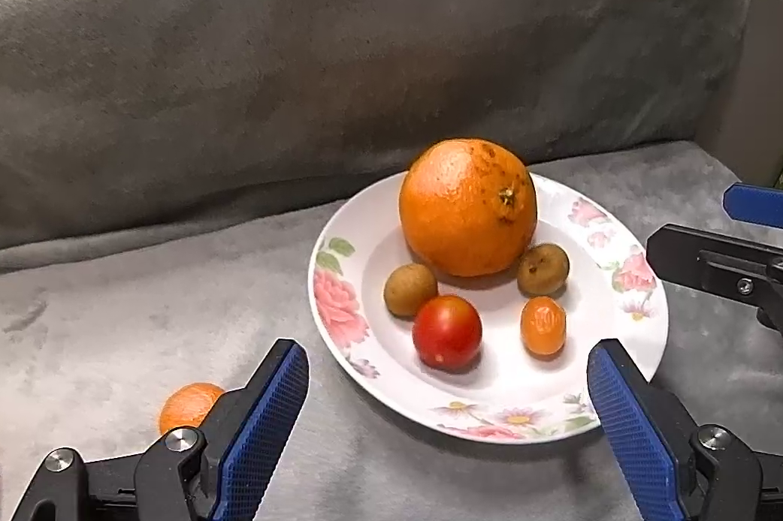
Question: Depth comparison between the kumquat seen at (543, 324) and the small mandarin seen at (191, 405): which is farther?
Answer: the kumquat

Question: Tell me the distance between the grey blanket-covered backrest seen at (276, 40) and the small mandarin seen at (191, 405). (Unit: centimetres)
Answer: 17.2 centimetres

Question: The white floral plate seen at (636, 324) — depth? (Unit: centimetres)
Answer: 21.3 centimetres

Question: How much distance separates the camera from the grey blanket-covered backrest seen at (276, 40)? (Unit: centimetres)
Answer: 20.6 centimetres

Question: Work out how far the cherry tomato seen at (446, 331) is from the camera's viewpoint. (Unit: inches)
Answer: 7.8 inches

